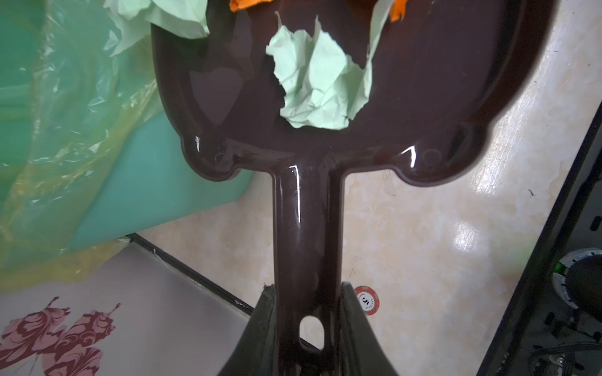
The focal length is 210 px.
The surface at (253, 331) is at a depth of six centimetres.
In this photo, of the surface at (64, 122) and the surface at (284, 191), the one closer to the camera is the surface at (284, 191).
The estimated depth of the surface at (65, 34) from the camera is eleven centimetres.
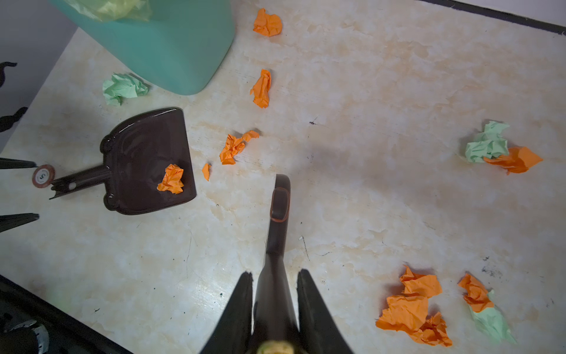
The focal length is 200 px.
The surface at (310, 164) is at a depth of thirty-three centimetres.
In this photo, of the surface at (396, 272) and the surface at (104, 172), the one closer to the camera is the surface at (396, 272).
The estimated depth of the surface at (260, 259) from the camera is thirty-one centimetres.
